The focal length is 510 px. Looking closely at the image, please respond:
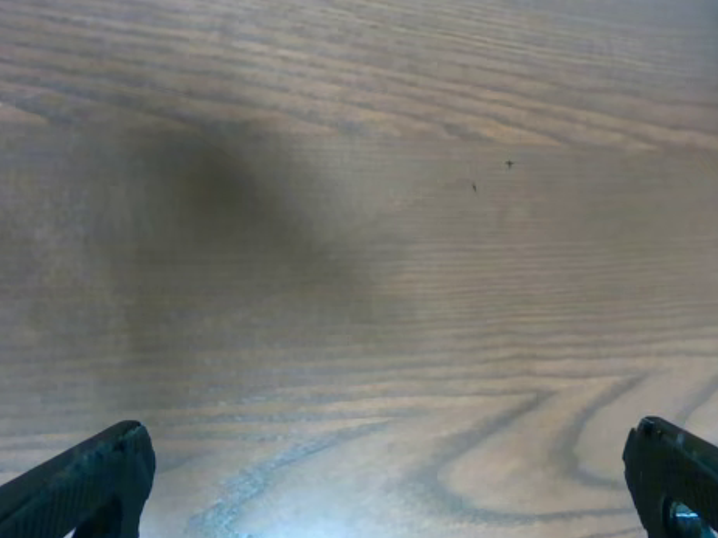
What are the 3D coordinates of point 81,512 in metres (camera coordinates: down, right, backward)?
(0.036, -0.041, -0.077)

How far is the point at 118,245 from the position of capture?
0.896 ft

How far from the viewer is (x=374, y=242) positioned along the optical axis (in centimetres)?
31.4

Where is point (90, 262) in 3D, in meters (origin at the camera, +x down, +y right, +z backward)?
(-0.003, -0.137, -0.267)

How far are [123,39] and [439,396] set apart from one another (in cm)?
28.3

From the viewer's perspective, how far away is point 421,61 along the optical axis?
36.2cm

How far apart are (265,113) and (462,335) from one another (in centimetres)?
18.5

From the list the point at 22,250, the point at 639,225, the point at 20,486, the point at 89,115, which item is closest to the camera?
the point at 20,486

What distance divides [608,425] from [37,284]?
347mm

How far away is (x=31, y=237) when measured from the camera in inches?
10.34

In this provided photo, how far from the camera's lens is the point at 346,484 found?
27.2cm

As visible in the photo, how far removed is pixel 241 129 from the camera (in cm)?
30.9

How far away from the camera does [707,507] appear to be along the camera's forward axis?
70mm

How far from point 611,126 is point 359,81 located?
217 millimetres

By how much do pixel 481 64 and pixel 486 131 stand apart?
0.190 feet

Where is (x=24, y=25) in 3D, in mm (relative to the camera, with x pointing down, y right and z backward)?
(-136, -186, -290)

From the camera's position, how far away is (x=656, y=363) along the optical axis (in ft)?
1.15

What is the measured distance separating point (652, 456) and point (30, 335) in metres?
0.27

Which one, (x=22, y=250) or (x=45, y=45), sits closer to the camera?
(x=22, y=250)

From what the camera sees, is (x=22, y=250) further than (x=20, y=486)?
Yes

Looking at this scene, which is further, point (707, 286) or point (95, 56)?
point (707, 286)

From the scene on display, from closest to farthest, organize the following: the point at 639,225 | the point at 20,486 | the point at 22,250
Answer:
the point at 20,486 < the point at 22,250 < the point at 639,225

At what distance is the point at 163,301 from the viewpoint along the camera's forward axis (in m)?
0.27
